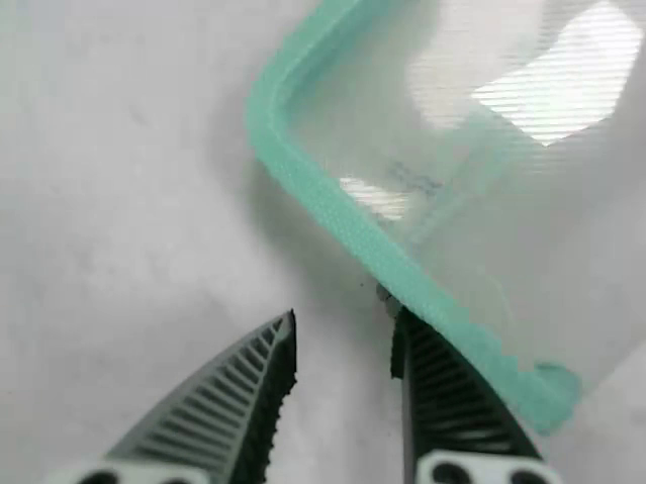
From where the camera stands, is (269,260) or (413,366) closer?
(413,366)

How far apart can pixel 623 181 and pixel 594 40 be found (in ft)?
0.183

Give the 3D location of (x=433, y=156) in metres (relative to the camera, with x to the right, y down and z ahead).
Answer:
(0.040, -0.031, 0.164)

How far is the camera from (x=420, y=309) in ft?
0.408

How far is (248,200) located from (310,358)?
0.068 meters

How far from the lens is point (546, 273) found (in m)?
0.161

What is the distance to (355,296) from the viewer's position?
7.11 inches

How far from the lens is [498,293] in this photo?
161mm

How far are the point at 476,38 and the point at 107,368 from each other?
7.71 inches

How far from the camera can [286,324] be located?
4.86 inches

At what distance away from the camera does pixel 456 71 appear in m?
0.163

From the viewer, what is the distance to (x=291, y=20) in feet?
0.595

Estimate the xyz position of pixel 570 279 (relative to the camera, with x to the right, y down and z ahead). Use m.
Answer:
(0.086, 0.013, 0.160)

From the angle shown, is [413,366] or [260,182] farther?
[260,182]

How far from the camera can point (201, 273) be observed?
188 millimetres

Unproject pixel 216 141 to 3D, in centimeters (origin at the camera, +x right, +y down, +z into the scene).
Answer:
(-4.3, -4.1, 18.6)

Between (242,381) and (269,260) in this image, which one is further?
(269,260)

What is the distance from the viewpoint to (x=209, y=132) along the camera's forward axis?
0.609ft

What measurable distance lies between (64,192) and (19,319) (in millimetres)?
59

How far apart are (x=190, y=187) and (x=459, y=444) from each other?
0.144 meters

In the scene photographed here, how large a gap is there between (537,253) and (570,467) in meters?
0.083
